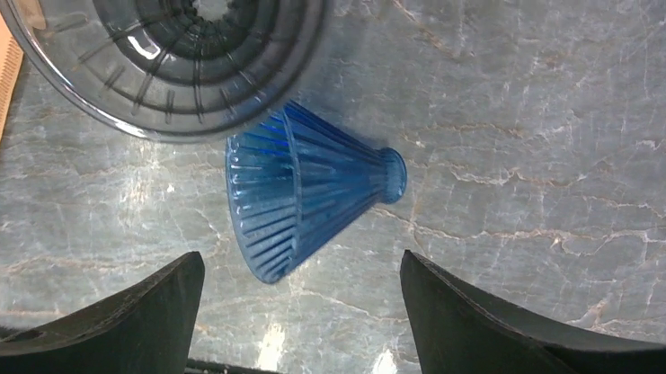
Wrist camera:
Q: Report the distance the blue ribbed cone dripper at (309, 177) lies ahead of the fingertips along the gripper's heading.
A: approx. 39 mm
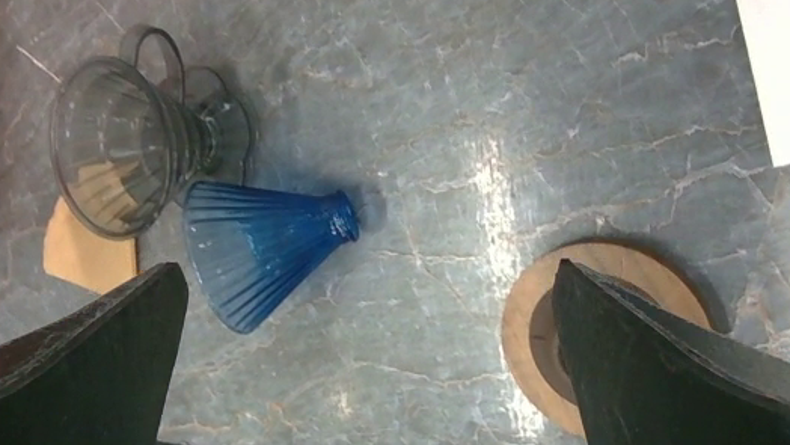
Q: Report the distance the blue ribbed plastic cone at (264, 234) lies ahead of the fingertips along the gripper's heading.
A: approx. 130 mm
